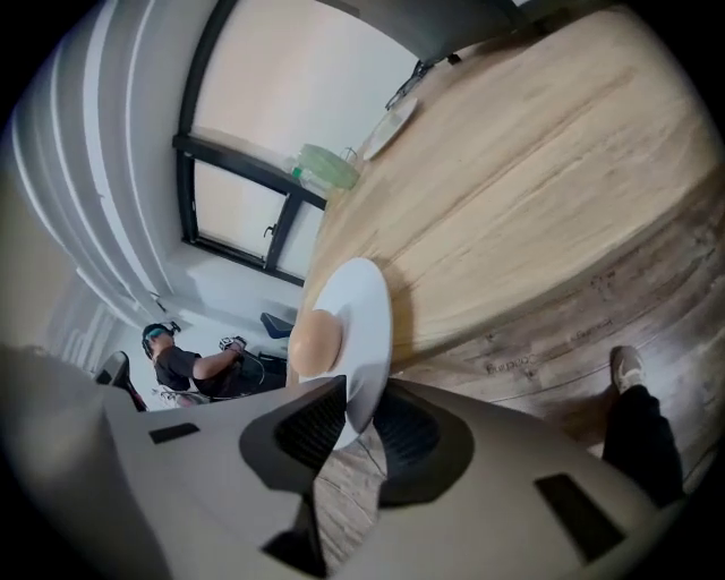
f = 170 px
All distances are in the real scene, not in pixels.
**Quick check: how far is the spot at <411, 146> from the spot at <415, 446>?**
Approximately 26.1 cm.

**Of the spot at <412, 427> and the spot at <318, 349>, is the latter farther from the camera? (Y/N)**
Y.

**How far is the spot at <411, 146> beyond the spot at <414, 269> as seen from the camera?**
Approximately 5.7 cm.

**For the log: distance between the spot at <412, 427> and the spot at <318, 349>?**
Approximately 8.9 cm.

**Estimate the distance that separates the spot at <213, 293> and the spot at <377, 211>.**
Approximately 188.9 cm.

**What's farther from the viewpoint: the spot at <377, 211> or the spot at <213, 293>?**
The spot at <213, 293>.

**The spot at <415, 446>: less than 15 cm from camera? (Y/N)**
Y.

